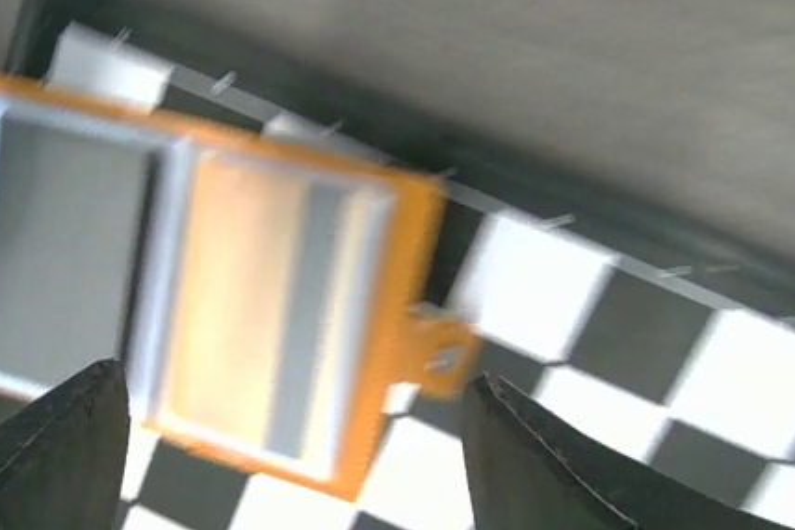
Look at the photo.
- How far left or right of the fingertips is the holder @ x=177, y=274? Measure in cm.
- Best guess: 3.7 centimeters to the left.
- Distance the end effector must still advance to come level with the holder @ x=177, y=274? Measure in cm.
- The holder @ x=177, y=274: 7.9 centimeters.
